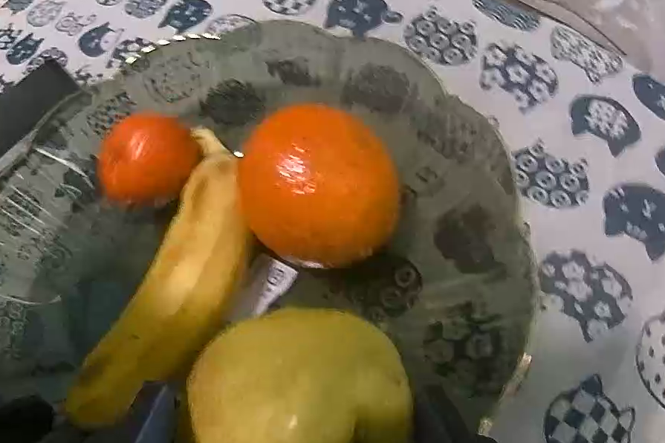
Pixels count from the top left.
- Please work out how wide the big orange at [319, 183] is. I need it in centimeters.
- 5.8 cm
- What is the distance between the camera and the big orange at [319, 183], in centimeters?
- 15.2 cm
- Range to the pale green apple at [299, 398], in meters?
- 0.098 m
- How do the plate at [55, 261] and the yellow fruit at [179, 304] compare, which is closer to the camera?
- the yellow fruit
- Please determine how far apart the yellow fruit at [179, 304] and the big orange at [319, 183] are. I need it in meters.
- 0.067 m
